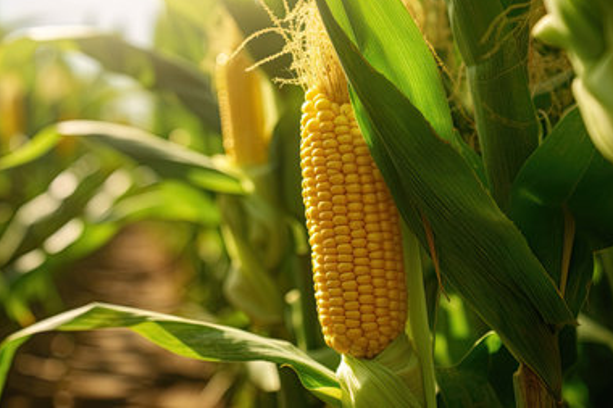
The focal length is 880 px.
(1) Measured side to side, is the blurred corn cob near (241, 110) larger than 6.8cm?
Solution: no
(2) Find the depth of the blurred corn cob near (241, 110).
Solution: 97.8cm
